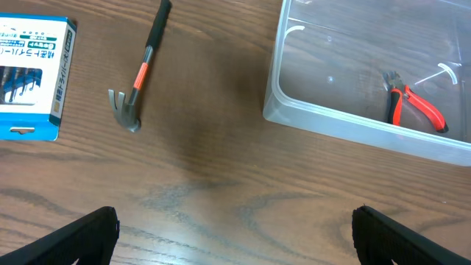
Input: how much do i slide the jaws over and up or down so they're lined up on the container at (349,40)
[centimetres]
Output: right: 16.7 centimetres / up: 4.0 centimetres
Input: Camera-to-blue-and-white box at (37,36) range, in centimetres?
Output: 27.7 centimetres
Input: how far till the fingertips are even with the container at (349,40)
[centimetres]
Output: 30.7 centimetres
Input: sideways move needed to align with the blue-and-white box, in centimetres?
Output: left: 23.4 centimetres
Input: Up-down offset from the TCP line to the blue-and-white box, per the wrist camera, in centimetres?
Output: up: 5.1 centimetres
